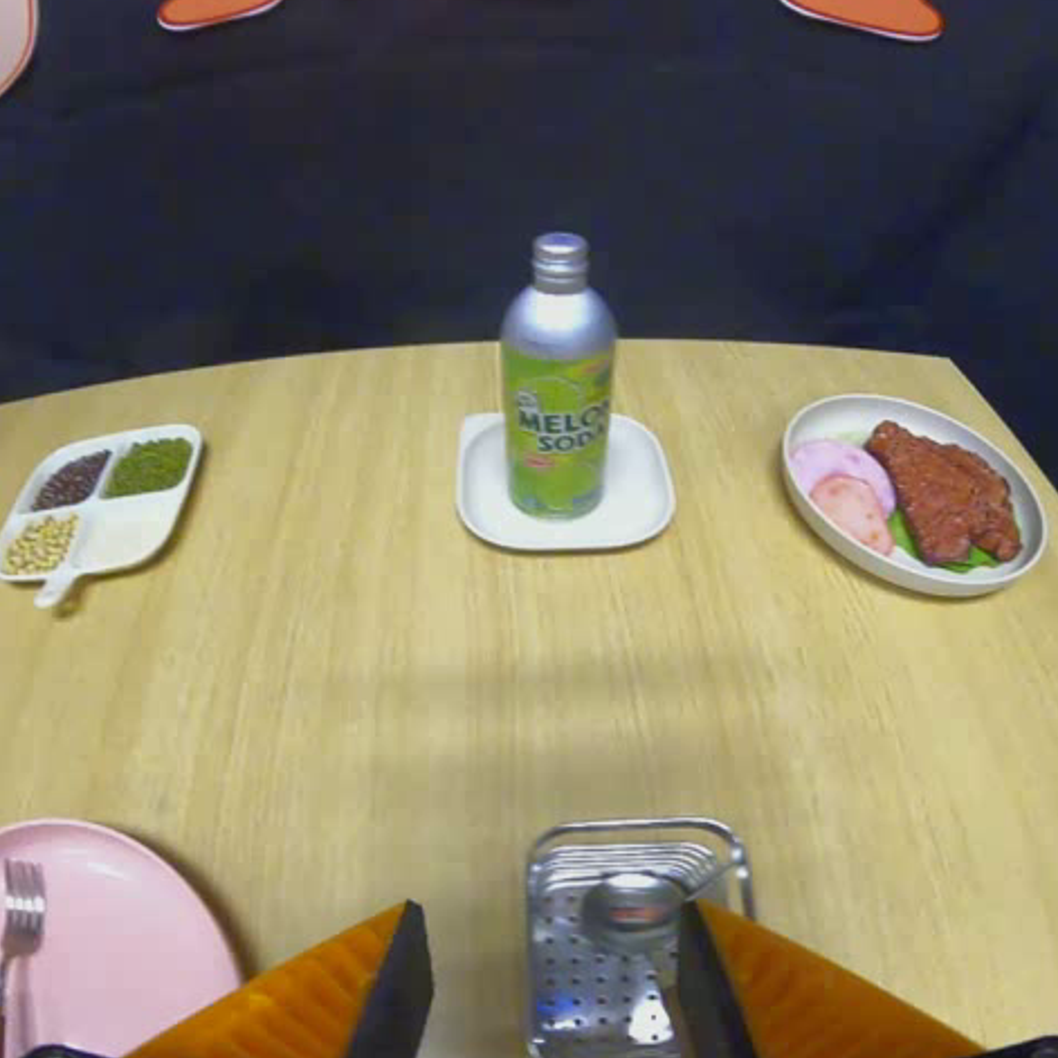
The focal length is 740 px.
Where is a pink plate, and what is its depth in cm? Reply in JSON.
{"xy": [122, 942], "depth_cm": 27.6}
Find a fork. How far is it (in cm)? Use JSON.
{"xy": [16, 942], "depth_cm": 26.4}
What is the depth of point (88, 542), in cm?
44.0
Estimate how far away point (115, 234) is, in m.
0.536
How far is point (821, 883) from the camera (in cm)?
30.1
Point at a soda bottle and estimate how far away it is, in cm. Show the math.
Position in the image: (558, 378)
Edges: (502, 375), (612, 375)
Apparent size = 612 - 502 = 110 px
Physical size ≈ 5.7 cm
Depth = focal length · physical size / apparent size = 740 · 5.7 / 110 = 38.3 cm
